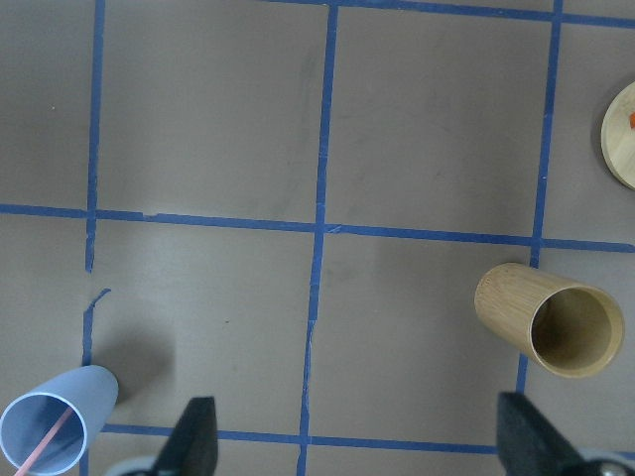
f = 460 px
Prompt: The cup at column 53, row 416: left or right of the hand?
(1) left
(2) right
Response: (1)

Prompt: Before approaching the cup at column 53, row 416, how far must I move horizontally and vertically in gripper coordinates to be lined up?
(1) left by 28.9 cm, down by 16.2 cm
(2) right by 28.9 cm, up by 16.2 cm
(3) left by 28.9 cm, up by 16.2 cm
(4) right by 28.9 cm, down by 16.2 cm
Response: (1)

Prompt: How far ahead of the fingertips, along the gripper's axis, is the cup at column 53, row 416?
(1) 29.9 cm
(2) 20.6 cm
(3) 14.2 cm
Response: (1)

